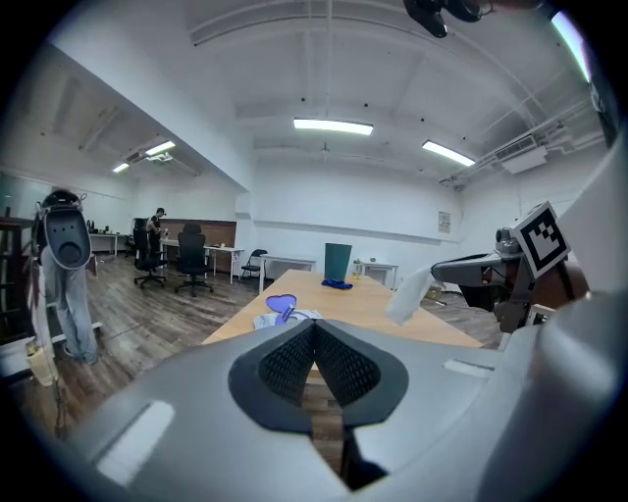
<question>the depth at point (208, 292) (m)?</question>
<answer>2.22</answer>
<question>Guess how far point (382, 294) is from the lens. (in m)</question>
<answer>0.85</answer>
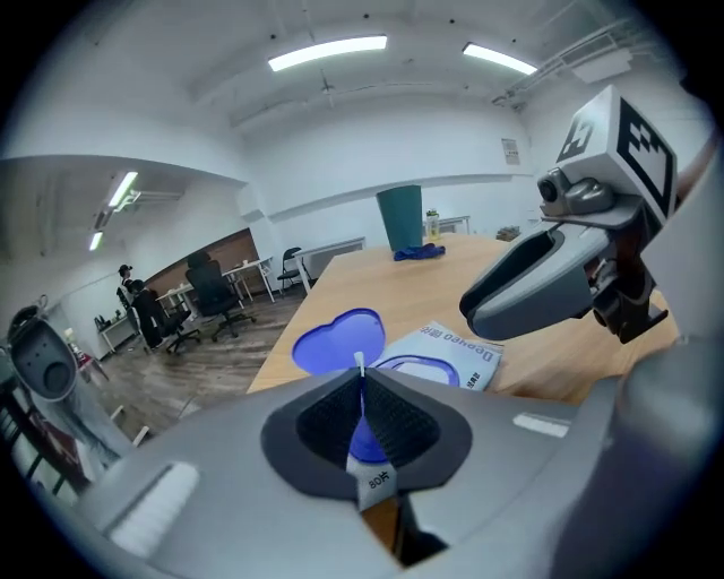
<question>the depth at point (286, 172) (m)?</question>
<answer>2.46</answer>
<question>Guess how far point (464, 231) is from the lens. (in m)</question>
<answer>2.84</answer>
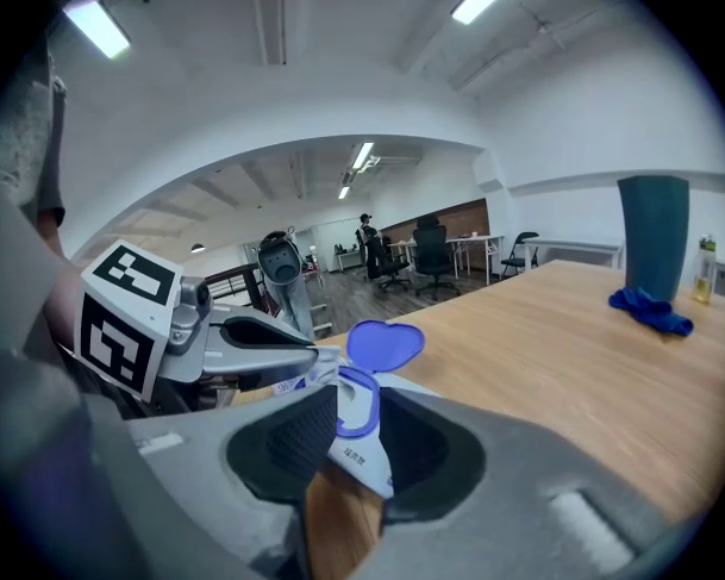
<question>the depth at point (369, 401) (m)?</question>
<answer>0.15</answer>
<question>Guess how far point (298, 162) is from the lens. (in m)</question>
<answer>3.55</answer>
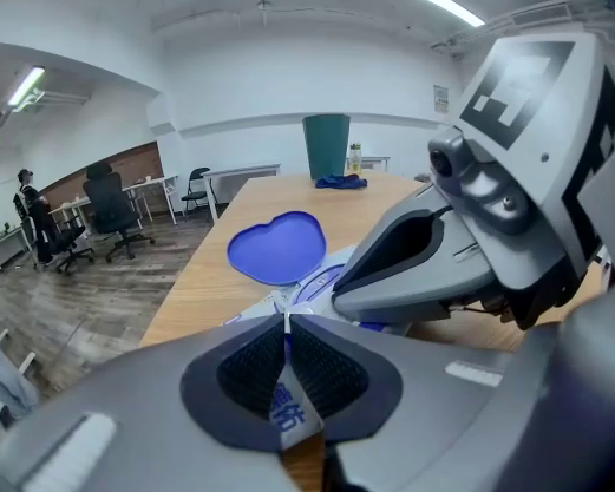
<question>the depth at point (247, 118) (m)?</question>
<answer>2.24</answer>
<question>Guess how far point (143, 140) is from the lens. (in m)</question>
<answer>1.98</answer>
